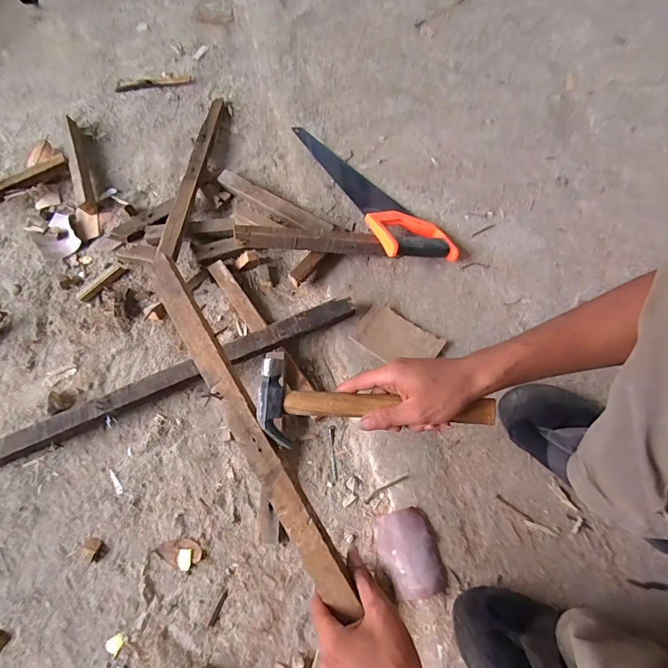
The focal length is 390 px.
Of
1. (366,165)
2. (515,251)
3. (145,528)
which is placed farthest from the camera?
(366,165)

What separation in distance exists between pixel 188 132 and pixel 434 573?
938mm

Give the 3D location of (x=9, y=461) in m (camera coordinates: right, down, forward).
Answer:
(-0.481, 0.189, 0.584)

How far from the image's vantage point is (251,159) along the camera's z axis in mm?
826

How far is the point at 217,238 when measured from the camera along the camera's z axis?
2.385ft

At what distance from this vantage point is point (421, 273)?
2.218 feet

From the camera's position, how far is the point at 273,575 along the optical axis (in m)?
0.528

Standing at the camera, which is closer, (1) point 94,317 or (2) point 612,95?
(1) point 94,317

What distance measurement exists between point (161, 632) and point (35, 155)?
36.44 inches

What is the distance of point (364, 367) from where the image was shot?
0.614 metres

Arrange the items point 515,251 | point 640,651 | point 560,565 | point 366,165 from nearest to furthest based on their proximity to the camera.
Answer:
point 640,651 → point 560,565 → point 515,251 → point 366,165

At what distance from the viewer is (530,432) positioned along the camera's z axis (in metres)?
0.532

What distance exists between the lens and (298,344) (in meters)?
0.646

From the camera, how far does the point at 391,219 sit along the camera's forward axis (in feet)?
2.234

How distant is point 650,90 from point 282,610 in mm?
1112

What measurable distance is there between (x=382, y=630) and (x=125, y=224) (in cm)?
74.3

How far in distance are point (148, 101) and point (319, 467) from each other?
896 mm

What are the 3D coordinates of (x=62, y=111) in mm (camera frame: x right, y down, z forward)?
(-630, -517, 915)

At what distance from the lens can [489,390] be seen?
0.383 meters

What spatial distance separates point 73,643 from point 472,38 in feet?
4.433

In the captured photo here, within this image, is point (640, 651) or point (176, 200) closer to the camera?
point (640, 651)

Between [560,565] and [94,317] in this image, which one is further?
[94,317]

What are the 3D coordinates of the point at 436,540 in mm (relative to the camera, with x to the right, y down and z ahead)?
(133, 268, 512)
